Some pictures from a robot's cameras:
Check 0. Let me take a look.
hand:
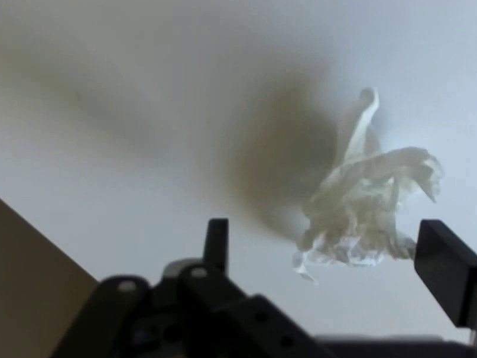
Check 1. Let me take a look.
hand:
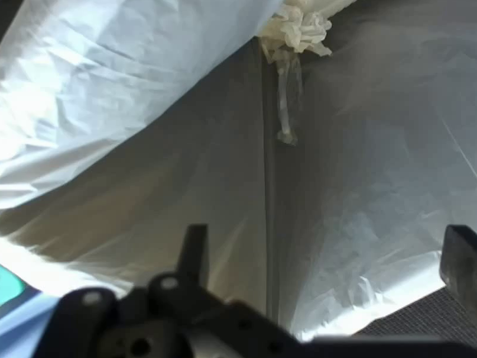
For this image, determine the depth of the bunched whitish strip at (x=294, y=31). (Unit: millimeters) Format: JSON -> {"estimate_mm": 454}
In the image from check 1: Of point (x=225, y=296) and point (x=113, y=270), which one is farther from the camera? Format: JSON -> {"estimate": "point (x=225, y=296)"}
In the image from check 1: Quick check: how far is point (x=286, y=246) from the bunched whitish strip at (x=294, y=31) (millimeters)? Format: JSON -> {"estimate_mm": 224}
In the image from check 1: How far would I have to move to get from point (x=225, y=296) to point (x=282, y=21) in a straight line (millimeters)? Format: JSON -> {"estimate_mm": 285}
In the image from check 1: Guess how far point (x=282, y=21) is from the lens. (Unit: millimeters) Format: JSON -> {"estimate_mm": 454}
